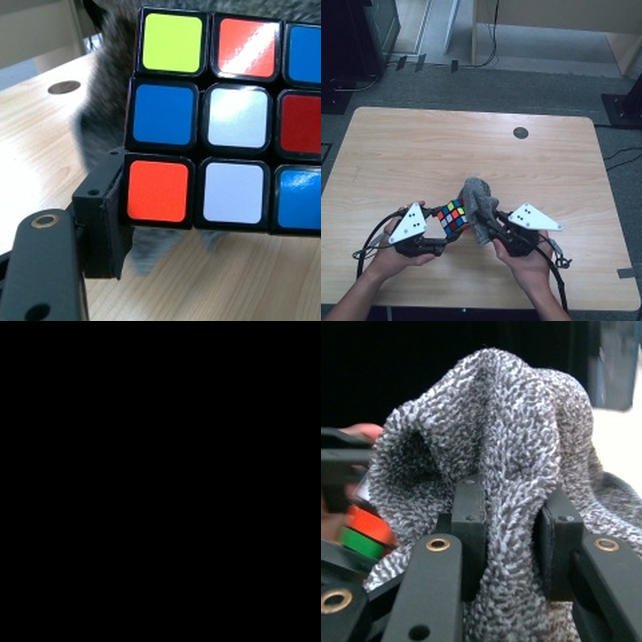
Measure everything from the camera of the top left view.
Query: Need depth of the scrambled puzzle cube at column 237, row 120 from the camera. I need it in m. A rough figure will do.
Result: 0.08 m
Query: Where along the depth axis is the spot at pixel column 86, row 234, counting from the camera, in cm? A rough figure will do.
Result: 8 cm
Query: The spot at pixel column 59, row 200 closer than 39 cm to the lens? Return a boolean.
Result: True
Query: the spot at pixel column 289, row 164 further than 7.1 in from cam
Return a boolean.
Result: False
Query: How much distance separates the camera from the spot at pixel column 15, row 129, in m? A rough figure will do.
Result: 0.38 m
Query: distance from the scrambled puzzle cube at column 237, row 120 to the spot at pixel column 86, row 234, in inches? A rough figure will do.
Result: 2 in
